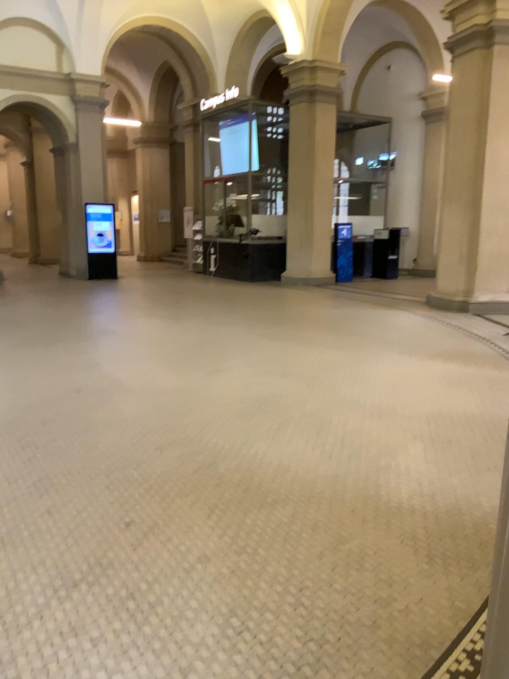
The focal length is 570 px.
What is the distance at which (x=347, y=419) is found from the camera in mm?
4027

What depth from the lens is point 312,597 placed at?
212 cm

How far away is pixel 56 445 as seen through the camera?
351 centimetres

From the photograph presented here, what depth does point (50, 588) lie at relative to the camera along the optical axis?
215cm

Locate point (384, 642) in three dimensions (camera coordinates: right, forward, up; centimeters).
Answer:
(43, 189, -102)

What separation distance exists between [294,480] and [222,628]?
3.93 feet

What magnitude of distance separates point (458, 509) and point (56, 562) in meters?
1.88

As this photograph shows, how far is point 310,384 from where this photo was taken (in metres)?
4.82

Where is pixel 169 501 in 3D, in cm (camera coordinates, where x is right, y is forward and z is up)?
(-43, 283, -82)

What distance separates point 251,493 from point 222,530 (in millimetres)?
386

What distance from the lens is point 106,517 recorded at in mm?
2666

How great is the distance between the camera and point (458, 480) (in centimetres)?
309

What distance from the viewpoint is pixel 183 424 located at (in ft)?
12.8

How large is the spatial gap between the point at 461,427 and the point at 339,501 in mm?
1479

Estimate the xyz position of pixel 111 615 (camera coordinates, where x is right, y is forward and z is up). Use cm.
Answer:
(-51, 201, -99)

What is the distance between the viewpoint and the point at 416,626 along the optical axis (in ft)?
6.46

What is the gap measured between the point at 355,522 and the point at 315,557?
353mm
